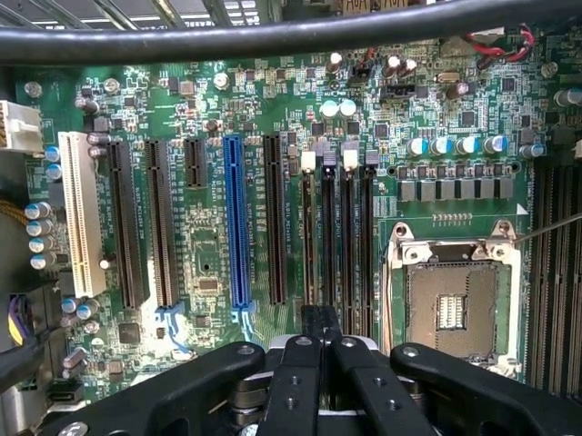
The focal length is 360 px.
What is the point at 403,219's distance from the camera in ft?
0.640

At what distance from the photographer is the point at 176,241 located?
0.653 ft

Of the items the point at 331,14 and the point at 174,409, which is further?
the point at 331,14

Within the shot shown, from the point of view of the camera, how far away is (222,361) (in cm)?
10.0

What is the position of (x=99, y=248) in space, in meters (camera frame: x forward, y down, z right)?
(0.193, 0.014, -0.103)

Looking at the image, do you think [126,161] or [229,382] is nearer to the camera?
[229,382]

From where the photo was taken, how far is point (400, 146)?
0.626ft

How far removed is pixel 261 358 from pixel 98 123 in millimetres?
156

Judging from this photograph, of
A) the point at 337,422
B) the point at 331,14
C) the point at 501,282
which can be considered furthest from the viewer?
the point at 501,282

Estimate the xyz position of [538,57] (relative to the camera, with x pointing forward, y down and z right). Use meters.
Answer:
(0.186, -0.086, 0.130)

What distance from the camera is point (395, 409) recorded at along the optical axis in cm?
7.8

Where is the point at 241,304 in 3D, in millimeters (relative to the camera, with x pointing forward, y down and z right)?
(190, 44, -26)

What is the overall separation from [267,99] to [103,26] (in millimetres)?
96

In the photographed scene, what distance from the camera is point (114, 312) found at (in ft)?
0.668

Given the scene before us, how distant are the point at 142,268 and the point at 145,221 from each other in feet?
0.087

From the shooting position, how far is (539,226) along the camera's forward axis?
18.9 centimetres

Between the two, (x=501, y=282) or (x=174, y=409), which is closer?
(x=174, y=409)

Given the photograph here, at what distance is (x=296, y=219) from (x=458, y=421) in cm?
12.4

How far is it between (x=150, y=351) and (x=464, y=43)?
9.36 inches

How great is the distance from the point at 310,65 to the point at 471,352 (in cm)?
18.2

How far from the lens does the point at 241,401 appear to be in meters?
0.101

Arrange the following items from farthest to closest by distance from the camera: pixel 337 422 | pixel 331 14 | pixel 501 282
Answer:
pixel 501 282 > pixel 331 14 > pixel 337 422

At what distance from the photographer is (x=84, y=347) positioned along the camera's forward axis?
206 mm
